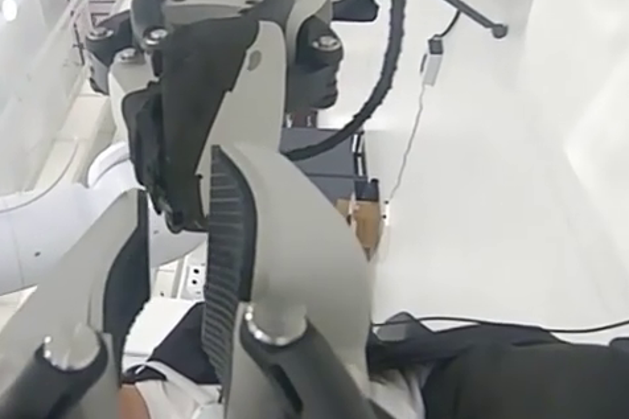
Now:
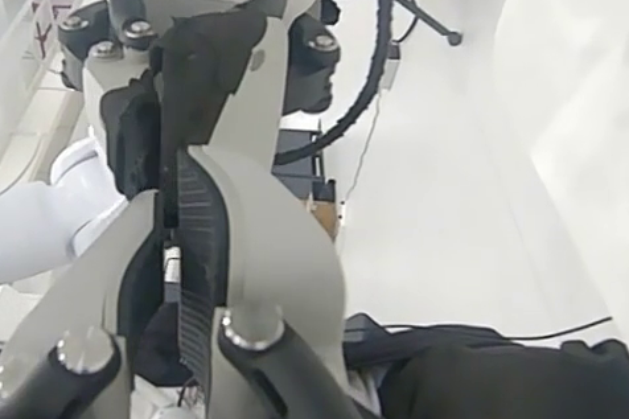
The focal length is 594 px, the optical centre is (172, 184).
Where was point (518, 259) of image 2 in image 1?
[571, 257]
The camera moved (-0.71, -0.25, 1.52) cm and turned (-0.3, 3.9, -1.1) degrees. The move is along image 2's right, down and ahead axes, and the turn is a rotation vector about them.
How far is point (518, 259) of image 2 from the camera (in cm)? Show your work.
Same point in image 1: (571, 257)
Lens distortion: small
With the camera's turn undone = (571, 257) rotated by (0.3, -3.9, 1.1) degrees = (513, 258)
Shift in x = 513 - 518 = -5 px, too small to triangulate
Estimated depth ~ 190.2 cm
